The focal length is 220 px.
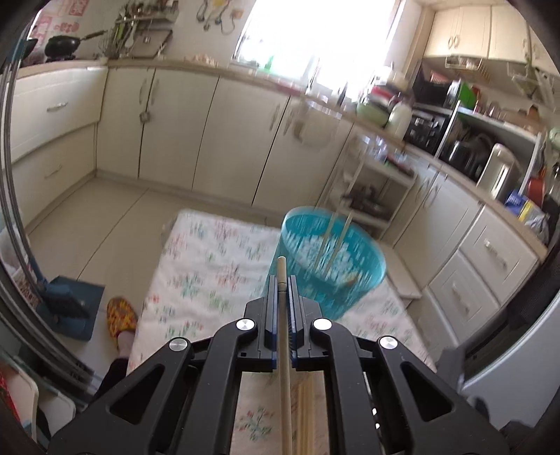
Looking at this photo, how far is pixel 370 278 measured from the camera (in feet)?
0.775

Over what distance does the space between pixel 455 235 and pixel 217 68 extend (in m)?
1.322

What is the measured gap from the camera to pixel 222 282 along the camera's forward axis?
32.6cm

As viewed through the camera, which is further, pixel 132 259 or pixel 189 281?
pixel 132 259

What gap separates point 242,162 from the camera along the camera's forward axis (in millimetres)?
1111

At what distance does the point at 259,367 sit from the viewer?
2.59 inches

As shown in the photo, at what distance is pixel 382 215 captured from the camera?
3.408 feet

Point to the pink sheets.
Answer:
[75, 7]

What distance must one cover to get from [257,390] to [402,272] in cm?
90.7

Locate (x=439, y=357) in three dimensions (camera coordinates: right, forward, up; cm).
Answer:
(64.8, 56.5, -52.7)

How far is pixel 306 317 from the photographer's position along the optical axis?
0.086 metres

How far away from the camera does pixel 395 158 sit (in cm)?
93.8

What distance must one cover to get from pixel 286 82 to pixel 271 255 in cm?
146.0

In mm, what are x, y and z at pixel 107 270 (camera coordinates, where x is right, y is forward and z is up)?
(-680, 647, -172)

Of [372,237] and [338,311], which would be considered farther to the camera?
[372,237]

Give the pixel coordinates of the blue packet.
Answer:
[516,202]

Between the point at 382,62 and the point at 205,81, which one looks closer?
the point at 205,81

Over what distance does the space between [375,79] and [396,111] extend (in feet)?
1.426

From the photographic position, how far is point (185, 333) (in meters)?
0.233
